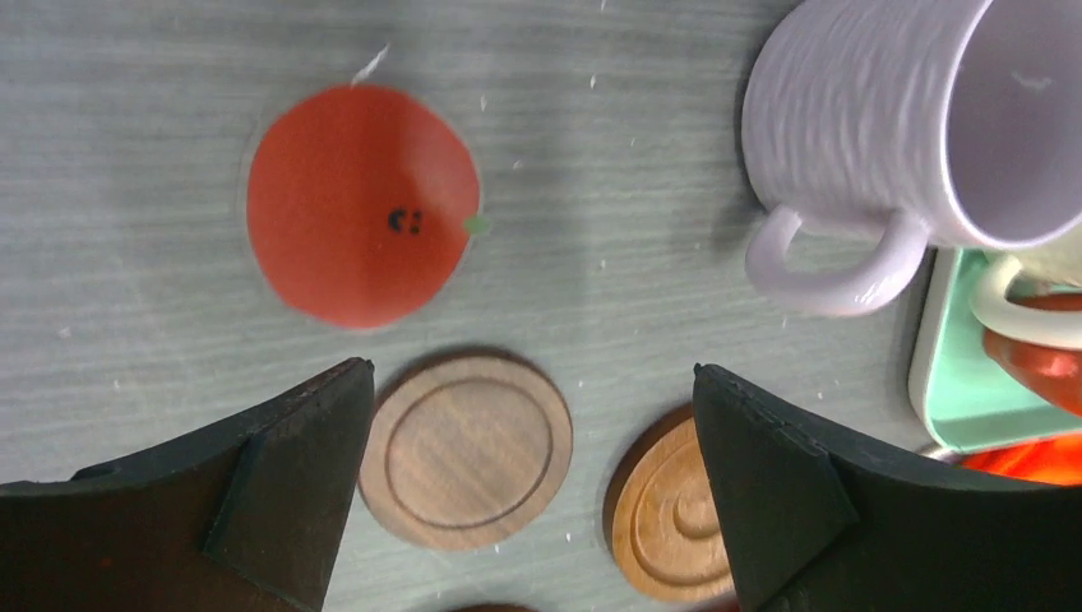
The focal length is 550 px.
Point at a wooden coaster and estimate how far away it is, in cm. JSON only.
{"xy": [467, 455], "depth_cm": 23.2}
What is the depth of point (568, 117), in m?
0.208
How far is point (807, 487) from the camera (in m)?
0.086
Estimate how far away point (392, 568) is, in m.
0.236
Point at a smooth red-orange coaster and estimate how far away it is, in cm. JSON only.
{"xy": [363, 181], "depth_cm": 19.1}
